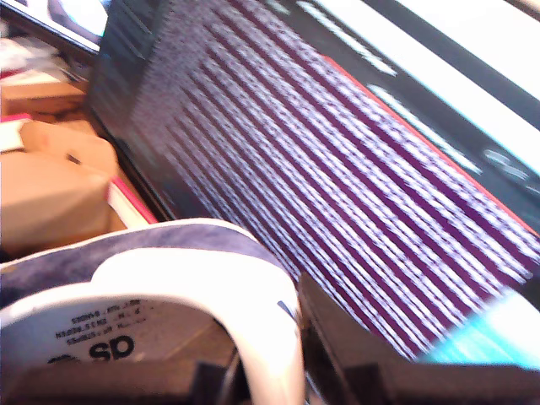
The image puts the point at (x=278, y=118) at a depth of 0.304 metres.
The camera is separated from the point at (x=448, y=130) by 0.229 metres.
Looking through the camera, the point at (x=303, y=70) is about 0.284 metres away.
